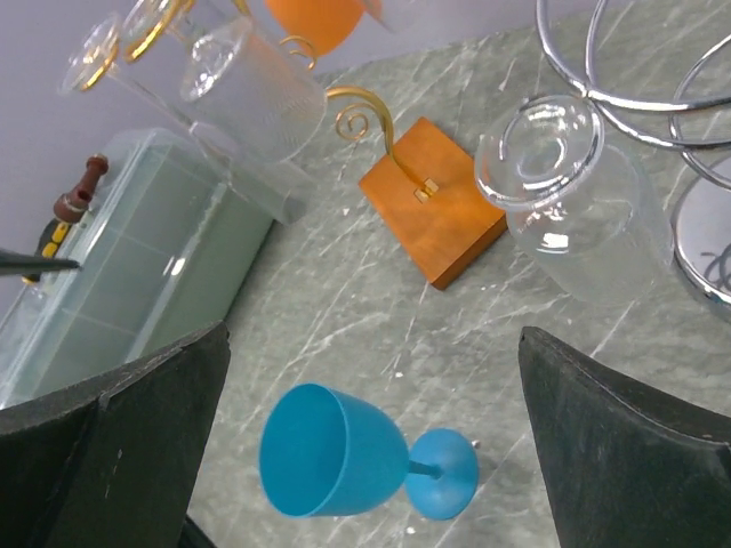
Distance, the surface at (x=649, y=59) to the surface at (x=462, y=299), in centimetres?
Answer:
about 29.5 centimetres
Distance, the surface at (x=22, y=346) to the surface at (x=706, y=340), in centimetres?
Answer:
about 71.4 centimetres
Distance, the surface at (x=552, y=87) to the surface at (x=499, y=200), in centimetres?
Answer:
about 38.9 centimetres
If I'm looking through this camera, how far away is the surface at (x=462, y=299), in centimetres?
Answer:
about 49.1 centimetres
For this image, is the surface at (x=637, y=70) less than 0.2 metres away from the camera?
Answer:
no
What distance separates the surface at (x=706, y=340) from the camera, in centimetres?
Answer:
about 33.8 centimetres
